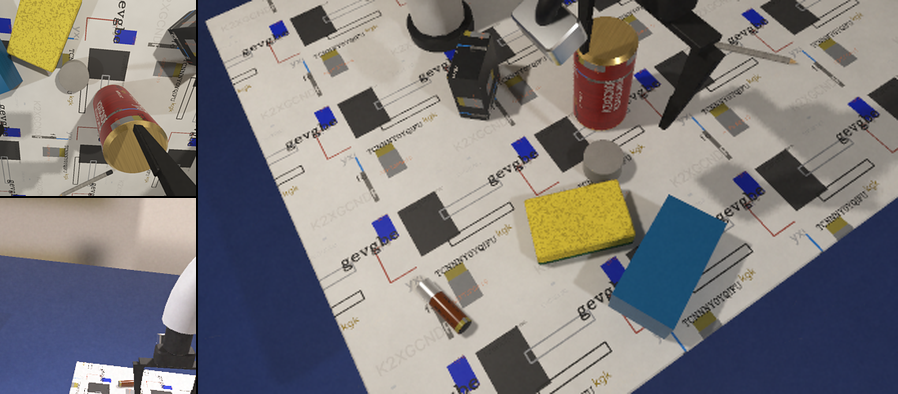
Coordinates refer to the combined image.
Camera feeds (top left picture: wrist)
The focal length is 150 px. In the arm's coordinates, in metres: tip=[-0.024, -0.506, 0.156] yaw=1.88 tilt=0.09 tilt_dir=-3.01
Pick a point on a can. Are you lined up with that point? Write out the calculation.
Can: pixel (119, 127)
Where the gripper would land: (73, 85)
Error right in the image: about 0.047 m
Error up in the image: about -0.012 m
Image right, in the arm's axes = (cos(yaw), sin(yaw)) = (cos(1.88), sin(1.88)) = (-0.304, 0.953)
Image up, in the arm's axes = (-sin(yaw), cos(yaw)) = (-0.953, -0.304)
Move = error right * image right + error up * image up = 0.047 * (-0.304, 0.953) + (-0.012) * (-0.953, -0.304) = (-0.003, 0.048) m
Goal = tip + move = (-0.024, -0.506) + (-0.003, 0.048) = (-0.027, -0.458) m
Distance to move = sqrt((-0.003)^2 + 0.048^2) = 0.048 m
Lined up (within 0.02 m)? 0.048 >= 0.02, so no
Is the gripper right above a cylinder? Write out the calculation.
Cylinder: pixel (74, 76)
Where the gripper would land: (73, 85)
Error right in the image: about 0.000 m
Error up in the image: about 0.015 m
Image right, in the arm's axes = (cos(yaw), sin(yaw)) = (cos(1.88), sin(1.88)) = (-0.304, 0.953)
Image up, in the arm's axes = (-sin(yaw), cos(yaw)) = (-0.953, -0.304)
Move = error right * image right + error up * image up = 0.000 * (-0.304, 0.953) + 0.015 * (-0.953, -0.304) = (-0.014, -0.005) m
Goal = tip + move = (-0.024, -0.506) + (-0.014, -0.005) = (-0.038, -0.511) m
Distance to move = sqrt((-0.014)^2 + (-0.005)^2) = 0.015 m
Lined up (within 0.02 m)? 0.015 < 0.02, so yes
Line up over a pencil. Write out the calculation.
Pencil: pixel (87, 183)
Where the gripper would land: (73, 85)
Error right in the image: about 0.025 m
Error up in the image: about -0.232 m
Image right, in the arm's axes = (cos(yaw), sin(yaw)) = (cos(1.88), sin(1.88)) = (-0.304, 0.953)
Image up, in the arm's axes = (-sin(yaw), cos(yaw)) = (-0.953, -0.304)
Move = error right * image right + error up * image up = 0.025 * (-0.304, 0.953) + (-0.232) * (-0.953, -0.304) = (0.213, 0.094) m
Goal = tip + move = (-0.024, -0.506) + (0.213, 0.094) = (0.189, -0.412) m
Distance to move = sqrt(0.213^2 + 0.094^2) = 0.233 m
Lined up before moving (within 0.02 m)? 0.233 >= 0.02, so no
